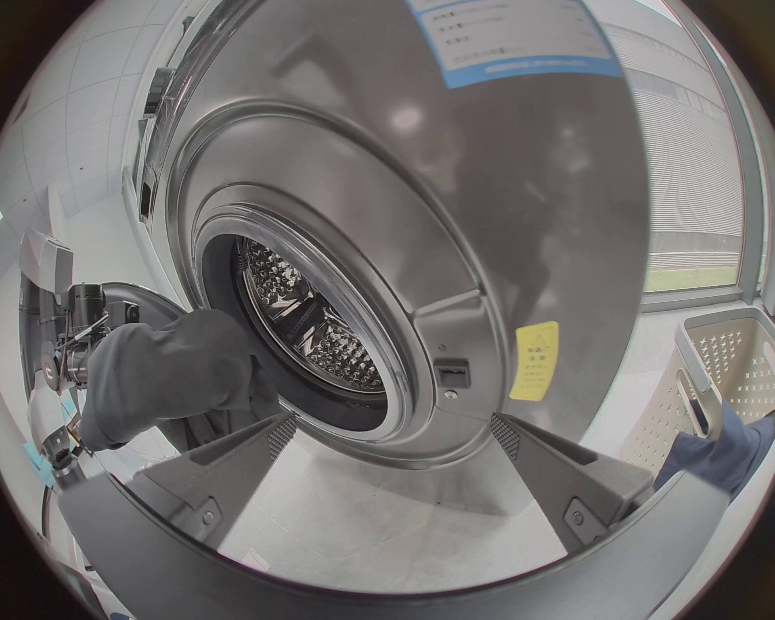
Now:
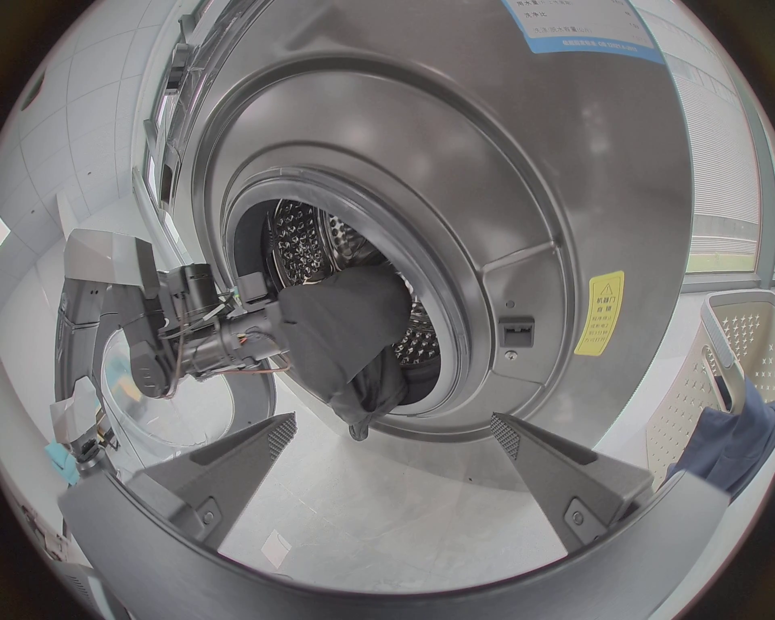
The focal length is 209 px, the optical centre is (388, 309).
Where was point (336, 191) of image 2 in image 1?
[281, 233]
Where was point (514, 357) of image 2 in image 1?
[453, 396]
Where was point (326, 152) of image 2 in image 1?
[273, 195]
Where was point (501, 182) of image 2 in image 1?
[421, 231]
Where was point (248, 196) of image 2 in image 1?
[211, 227]
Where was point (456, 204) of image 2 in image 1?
[383, 251]
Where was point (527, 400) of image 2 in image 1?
[473, 436]
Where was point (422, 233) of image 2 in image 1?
[356, 277]
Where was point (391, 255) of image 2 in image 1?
[328, 295]
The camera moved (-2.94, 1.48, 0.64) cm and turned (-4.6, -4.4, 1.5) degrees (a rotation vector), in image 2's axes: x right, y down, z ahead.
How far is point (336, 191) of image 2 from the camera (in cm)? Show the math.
In image 1: (281, 233)
Lens distortion: too large to triangulate
Depth ≈ 11.5 cm
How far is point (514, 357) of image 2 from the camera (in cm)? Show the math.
In image 1: (453, 396)
Lens distortion: too large to triangulate
Depth ≈ 13.1 cm
